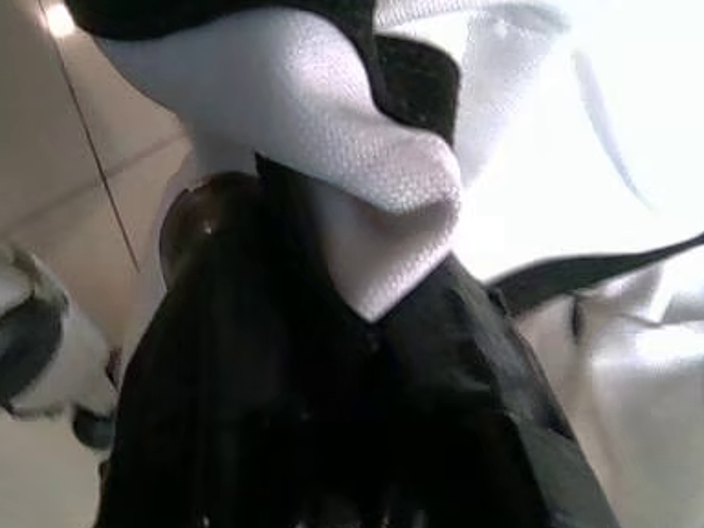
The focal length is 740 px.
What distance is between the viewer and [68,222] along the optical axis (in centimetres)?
83.0

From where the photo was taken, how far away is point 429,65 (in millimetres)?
68

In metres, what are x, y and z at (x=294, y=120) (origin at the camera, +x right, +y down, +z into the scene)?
(-0.005, -0.011, 0.057)

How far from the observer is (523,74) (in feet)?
0.275

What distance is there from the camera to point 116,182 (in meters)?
0.831

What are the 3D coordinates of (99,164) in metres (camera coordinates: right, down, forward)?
(-0.299, -0.118, 0.835)

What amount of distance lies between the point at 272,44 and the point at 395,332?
1.01 inches

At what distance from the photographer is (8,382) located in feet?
1.436

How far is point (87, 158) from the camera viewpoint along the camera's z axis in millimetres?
838

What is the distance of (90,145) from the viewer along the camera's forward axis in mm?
839

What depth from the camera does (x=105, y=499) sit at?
2.44 inches

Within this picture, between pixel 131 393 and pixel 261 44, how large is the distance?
32 mm

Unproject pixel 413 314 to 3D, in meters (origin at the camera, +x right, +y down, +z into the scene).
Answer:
(0.005, 0.004, 0.064)

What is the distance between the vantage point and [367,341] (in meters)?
0.065
